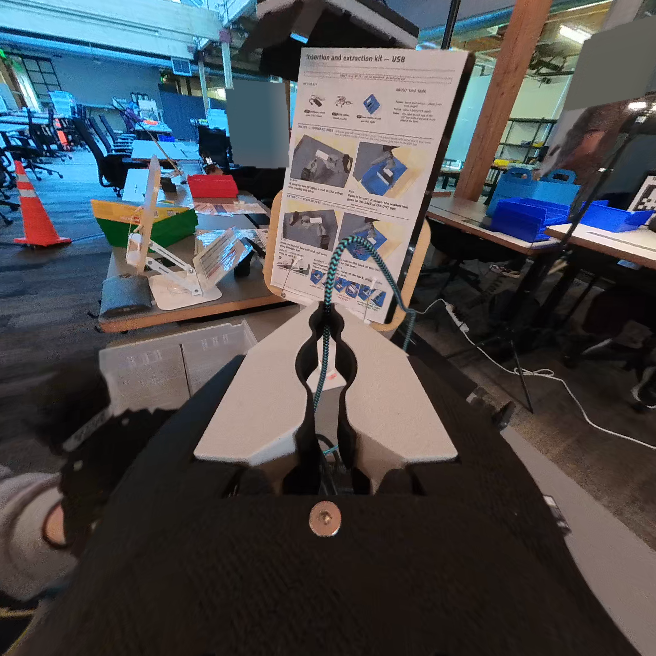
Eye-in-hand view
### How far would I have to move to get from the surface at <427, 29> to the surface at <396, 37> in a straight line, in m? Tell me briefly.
Roughly 5.18 m.

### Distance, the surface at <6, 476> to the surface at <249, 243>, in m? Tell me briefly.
0.74 m or so.

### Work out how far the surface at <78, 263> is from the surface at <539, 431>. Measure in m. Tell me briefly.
Around 3.71 m.

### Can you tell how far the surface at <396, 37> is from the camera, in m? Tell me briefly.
0.53 m or so.

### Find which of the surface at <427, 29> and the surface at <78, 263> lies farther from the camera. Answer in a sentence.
The surface at <427, 29> lies farther out.

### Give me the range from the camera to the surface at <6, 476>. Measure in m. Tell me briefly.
Close to 0.30 m.

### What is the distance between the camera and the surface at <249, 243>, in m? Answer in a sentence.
It's about 0.89 m away.

